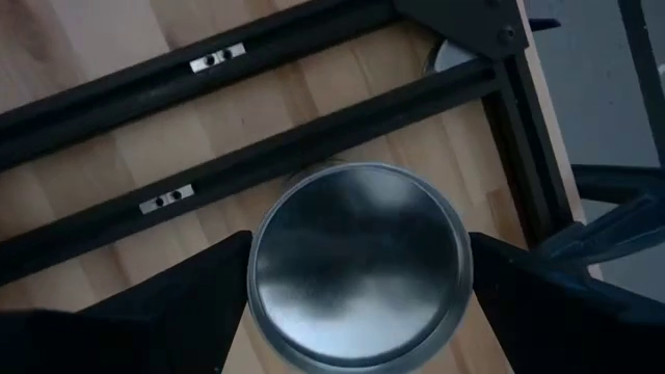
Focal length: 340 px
I need to know which is nearer the camera, point [566, 233] or point [45, 109].
Options: point [45, 109] | point [566, 233]
Answer:
point [45, 109]
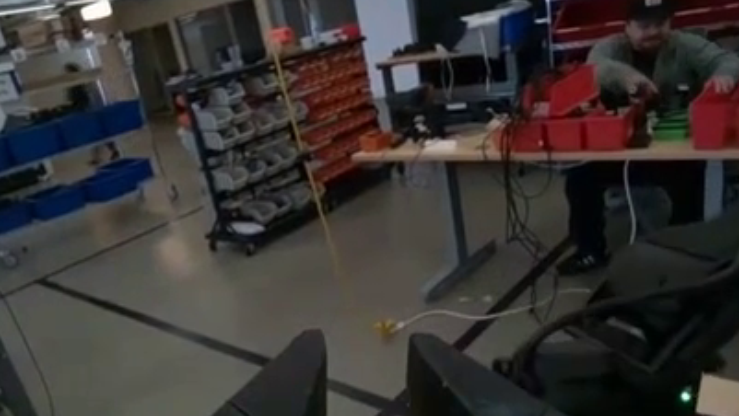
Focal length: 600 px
I need to know which is nearer the camera, point [35, 392] or point [389, 177].
Options: point [35, 392] | point [389, 177]
Answer:
point [35, 392]
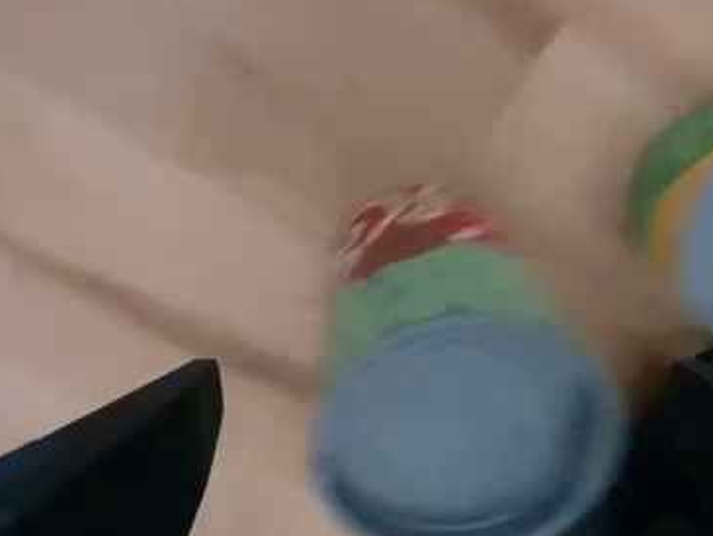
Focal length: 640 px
I need to know which is nearer the camera, point [370, 476] or point [247, 165].
Options: point [370, 476] | point [247, 165]
Answer:
point [370, 476]
